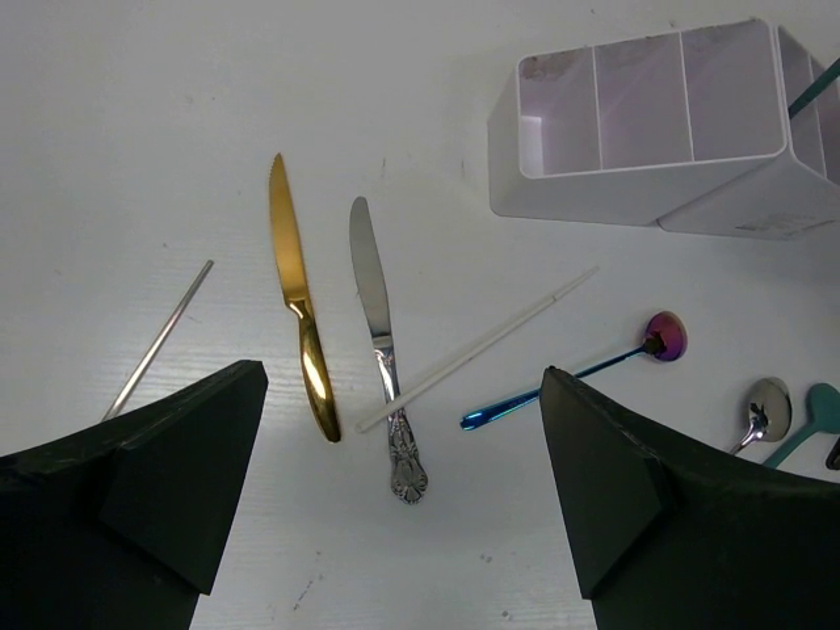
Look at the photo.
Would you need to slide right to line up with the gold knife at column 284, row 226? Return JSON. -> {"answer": false}
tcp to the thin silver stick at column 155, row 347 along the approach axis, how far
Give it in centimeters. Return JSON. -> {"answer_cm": 12.5}
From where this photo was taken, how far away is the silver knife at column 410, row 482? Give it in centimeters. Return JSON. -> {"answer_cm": 36.4}
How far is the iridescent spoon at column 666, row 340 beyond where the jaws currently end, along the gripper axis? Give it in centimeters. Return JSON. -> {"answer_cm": 16.8}
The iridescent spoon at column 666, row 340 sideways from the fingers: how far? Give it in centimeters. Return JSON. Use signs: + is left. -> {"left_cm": -20.1}
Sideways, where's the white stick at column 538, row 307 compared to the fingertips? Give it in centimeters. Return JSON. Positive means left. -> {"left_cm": -9.8}
